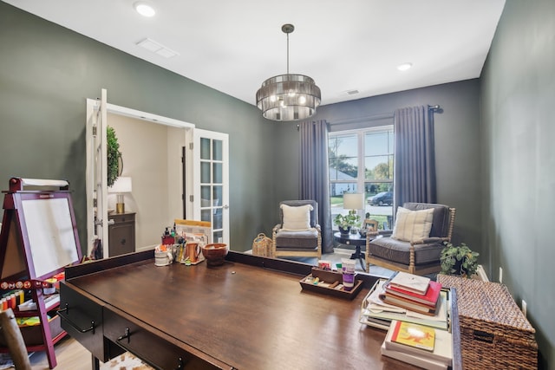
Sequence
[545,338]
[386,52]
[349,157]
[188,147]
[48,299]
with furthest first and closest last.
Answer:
[349,157] → [188,147] → [386,52] → [48,299] → [545,338]

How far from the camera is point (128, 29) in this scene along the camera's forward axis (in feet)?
8.60

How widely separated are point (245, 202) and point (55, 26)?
3302mm

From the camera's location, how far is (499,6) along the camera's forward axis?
2279 millimetres

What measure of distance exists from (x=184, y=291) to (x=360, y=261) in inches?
129

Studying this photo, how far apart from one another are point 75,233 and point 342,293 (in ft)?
7.97

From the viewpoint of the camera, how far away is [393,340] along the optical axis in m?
0.78

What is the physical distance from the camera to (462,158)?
3881mm

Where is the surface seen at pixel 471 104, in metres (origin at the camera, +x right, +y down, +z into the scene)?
(2.75, -1.15, 3.80)

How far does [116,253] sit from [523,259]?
4838mm

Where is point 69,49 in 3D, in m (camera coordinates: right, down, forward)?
(-2.02, -1.32, 2.61)

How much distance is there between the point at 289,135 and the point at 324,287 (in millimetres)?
4403

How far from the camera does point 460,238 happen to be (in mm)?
3854

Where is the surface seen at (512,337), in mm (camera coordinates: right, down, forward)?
(1332, 867, 1521)

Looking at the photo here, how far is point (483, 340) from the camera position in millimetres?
1627

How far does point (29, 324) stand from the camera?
1.94 meters

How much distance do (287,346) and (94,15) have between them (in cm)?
305

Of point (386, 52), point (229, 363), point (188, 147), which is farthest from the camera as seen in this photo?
point (188, 147)

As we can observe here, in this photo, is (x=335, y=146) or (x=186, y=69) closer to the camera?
(x=186, y=69)

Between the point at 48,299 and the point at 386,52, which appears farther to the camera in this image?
the point at 386,52

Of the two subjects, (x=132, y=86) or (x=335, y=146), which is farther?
(x=335, y=146)

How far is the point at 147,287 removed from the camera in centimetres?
132

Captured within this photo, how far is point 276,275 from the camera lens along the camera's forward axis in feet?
4.85
